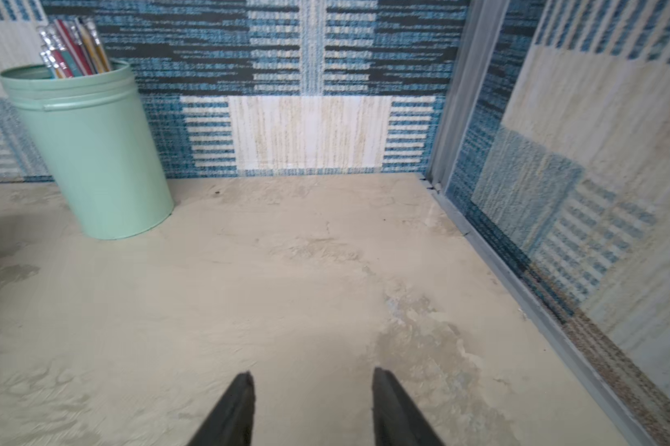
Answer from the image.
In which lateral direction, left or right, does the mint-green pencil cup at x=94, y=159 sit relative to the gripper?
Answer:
left
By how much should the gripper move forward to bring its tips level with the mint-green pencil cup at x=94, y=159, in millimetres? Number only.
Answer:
221
